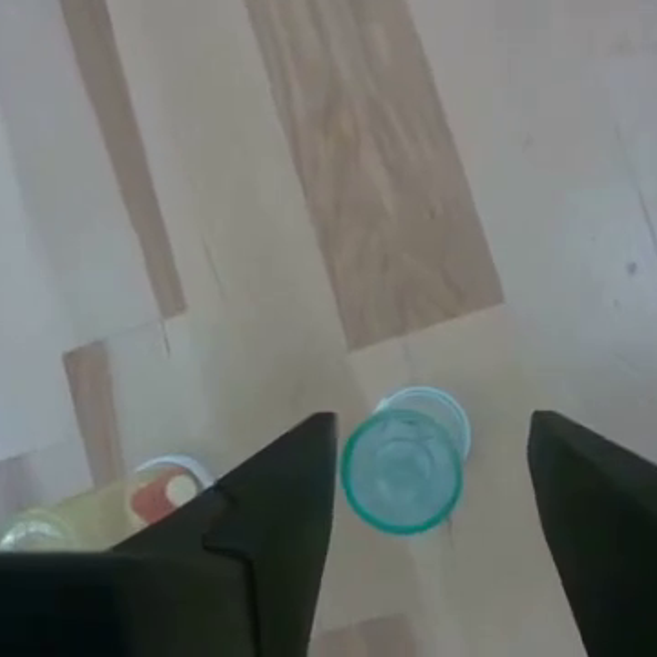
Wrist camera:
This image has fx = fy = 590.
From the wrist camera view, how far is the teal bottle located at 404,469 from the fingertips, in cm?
Close to 0.9 cm.

